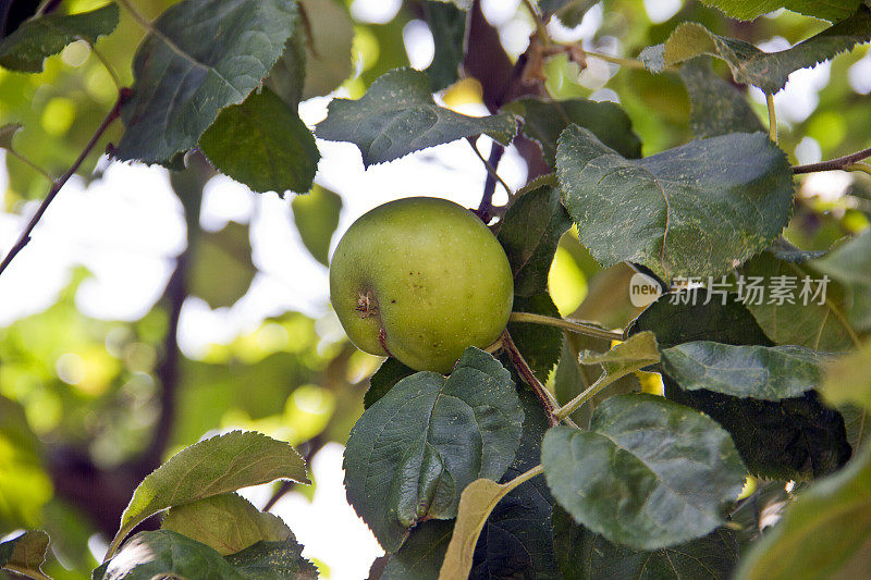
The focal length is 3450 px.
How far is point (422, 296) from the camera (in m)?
1.09
